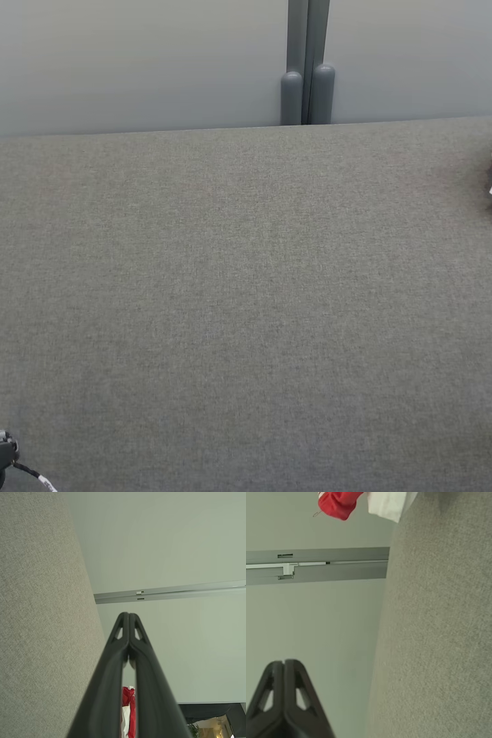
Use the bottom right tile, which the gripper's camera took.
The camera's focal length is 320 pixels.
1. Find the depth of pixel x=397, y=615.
297 millimeters
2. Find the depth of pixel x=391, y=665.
314 millimeters
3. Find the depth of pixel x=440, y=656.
234 millimeters
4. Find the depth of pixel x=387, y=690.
329 millimeters
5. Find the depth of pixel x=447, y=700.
228 millimeters
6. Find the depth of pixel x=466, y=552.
206 millimeters
